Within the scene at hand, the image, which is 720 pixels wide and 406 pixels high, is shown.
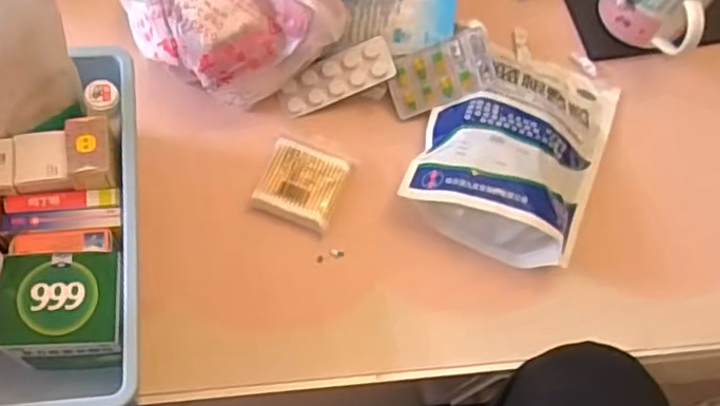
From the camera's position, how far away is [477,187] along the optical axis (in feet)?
1.971

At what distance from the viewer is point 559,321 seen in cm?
64.3

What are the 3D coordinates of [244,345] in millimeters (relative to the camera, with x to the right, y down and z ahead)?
(-107, 131, 575)

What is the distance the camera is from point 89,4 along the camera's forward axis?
707 mm

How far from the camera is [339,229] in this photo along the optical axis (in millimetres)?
620

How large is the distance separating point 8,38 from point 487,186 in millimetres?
407

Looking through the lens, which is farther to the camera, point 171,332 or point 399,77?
point 399,77

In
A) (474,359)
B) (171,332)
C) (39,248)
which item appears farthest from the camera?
(474,359)

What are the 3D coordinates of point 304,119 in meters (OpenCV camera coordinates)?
(-0.061, -0.086, 0.691)

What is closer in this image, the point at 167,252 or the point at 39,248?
the point at 39,248

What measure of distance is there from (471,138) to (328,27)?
0.554ft

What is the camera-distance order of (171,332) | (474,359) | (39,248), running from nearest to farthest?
(39,248), (171,332), (474,359)

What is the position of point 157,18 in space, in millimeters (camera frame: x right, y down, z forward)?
(-187, -167, 596)

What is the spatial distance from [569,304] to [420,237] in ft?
0.530

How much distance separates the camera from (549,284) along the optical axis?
0.644 metres

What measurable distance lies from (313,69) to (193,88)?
0.407 feet

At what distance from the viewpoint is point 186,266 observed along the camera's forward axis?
57.5 centimetres

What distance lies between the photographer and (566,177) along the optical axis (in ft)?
2.174

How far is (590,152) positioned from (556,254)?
0.143 meters

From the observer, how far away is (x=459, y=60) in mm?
674

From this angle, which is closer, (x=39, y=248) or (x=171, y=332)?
(x=39, y=248)

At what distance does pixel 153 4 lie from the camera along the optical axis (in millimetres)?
591

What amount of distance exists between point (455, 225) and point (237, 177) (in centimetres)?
21.5
